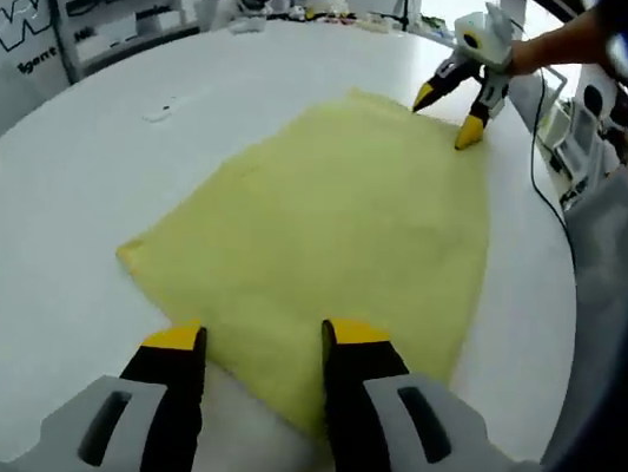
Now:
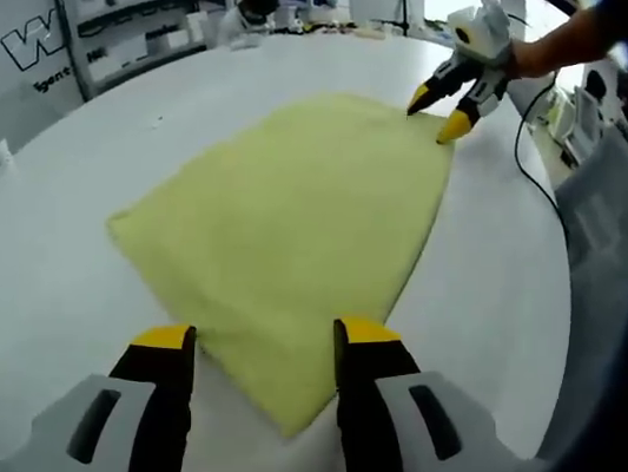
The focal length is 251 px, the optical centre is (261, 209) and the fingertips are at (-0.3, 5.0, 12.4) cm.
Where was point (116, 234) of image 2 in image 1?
[129, 265]
